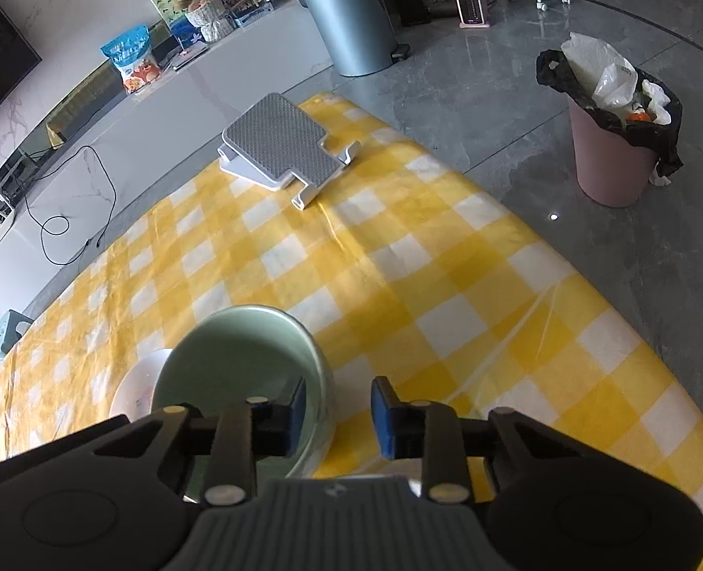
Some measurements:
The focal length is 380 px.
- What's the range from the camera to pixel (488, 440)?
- Approximately 3.3 inches.
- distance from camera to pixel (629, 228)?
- Maybe 22.8 inches.
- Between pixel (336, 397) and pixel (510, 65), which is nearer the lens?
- Pixel (336, 397) is in front.
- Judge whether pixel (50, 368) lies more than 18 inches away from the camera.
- No.
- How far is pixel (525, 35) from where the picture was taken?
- Around 41.2 inches.
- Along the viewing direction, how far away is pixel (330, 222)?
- Roughly 10.2 inches from the viewpoint.
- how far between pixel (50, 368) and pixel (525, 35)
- roughly 61.0 inches
